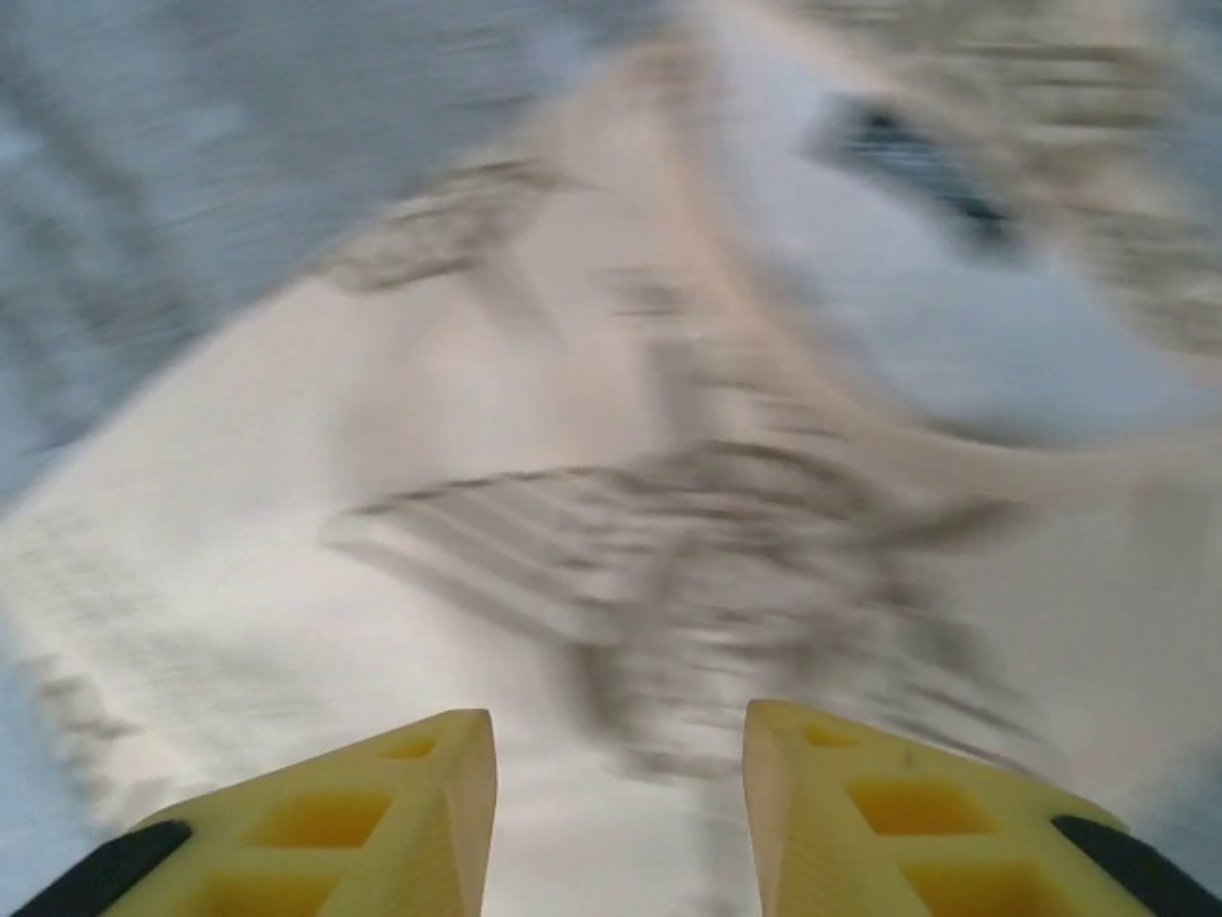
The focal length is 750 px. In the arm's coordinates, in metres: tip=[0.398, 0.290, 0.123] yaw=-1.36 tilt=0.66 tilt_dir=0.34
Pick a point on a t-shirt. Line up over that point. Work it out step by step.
T-shirt: pixel (384, 480)
Spot straight below the gripper: (658, 682)
Gap right in the picture ≈ -0.071 m
Gap up in the picture ≈ 0.052 m
Picture right, in the arm's axes = (cos(yaw), sin(yaw)) = (cos(-1.36), sin(-1.36)) = (0.209, -0.978)
Picture up, in the arm's axes = (-sin(yaw), cos(yaw)) = (0.978, 0.209)
Move = gap right × picture right + gap up × picture up = -0.071 × (0.209, -0.978) + 0.052 × (0.978, 0.209) = (0.036, 0.080) m
New position = tip + move = (0.398, 0.290) + (0.036, 0.080) = (0.434, 0.370) m
Distance to move = √(0.036² + 0.080²) = 0.088 m
Lined up already (within 0.02 m)? 0.088 ≥ 0.02, so no
